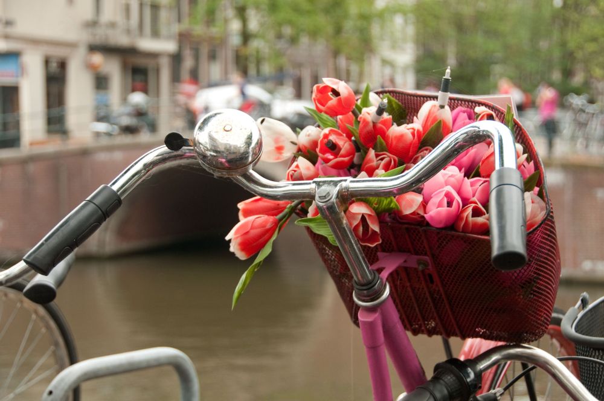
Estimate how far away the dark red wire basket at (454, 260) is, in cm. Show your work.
Edges: (348, 316), (552, 209)
Physical size ~ 26.8 cm
Apparent size = sqrt((552 - 348)**2 + (316 - 209)**2) = 230 px
Focal length ~ 1250 px
Distance = focal length * physical size / apparent size = 1250 * 26.8 / 230 = 145.7 cm
